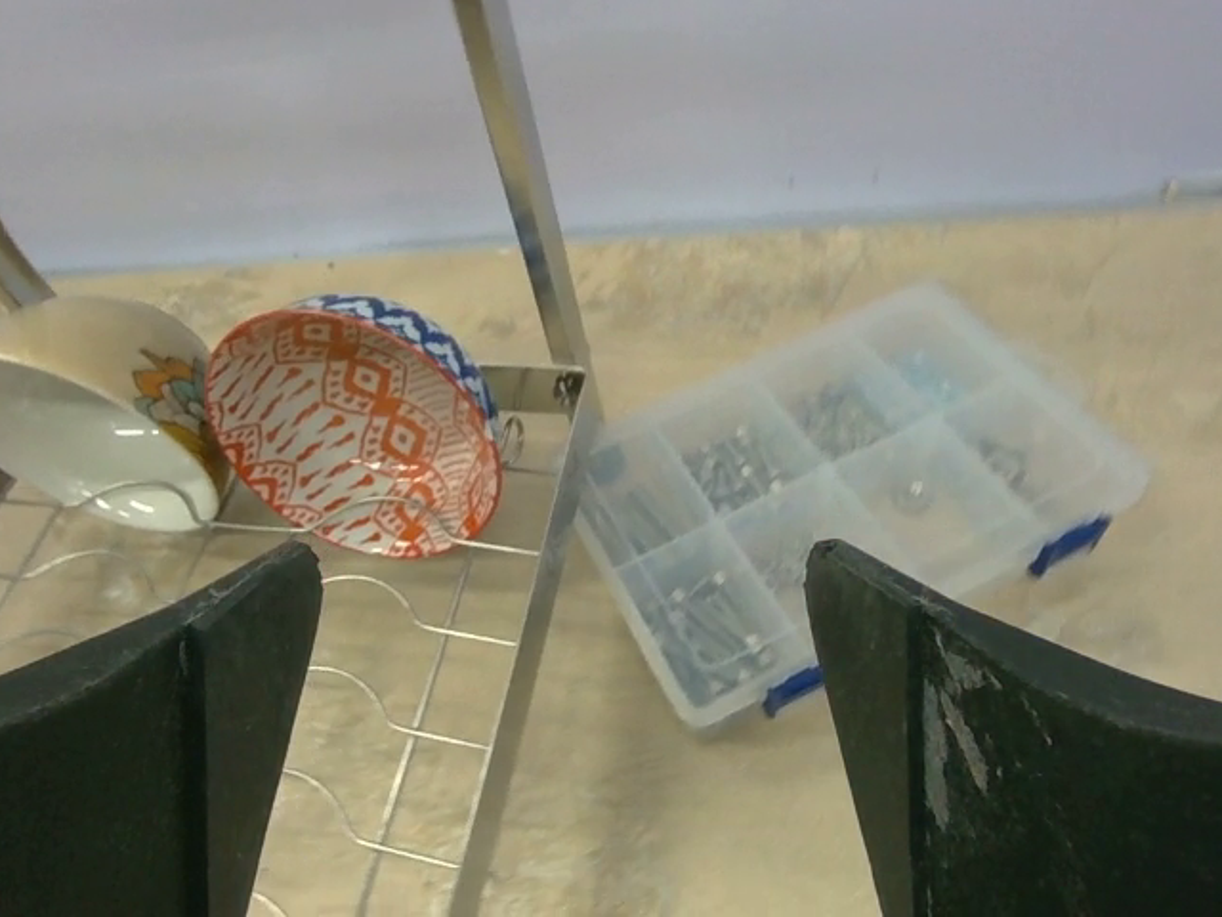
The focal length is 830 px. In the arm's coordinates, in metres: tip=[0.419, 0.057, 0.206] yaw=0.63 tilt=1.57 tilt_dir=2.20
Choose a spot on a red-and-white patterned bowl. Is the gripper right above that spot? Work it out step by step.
Red-and-white patterned bowl: at (350, 428)
Spot straight below the gripper: (670, 841)
Offset right in the image ≈ -0.120 m
Offset up in the image ≈ 0.157 m
Image right, in the arm's axes = (cos(yaw), sin(yaw)) = (cos(0.63), sin(0.63)) = (0.808, 0.589)
Image up, in the arm's axes = (-sin(yaw), cos(yaw)) = (-0.589, 0.808)
Move = offset right * image right + offset up * image up = -0.120 * (0.808, 0.589) + 0.157 * (-0.589, 0.808) = (-0.189, 0.056) m
New position = tip + move = (0.419, 0.057) + (-0.189, 0.056) = (0.230, 0.113) m
Distance to move = sqrt((-0.189)^2 + 0.056^2) = 0.197 m
Lined up (within 0.02 m)? 0.197 >= 0.02, so no
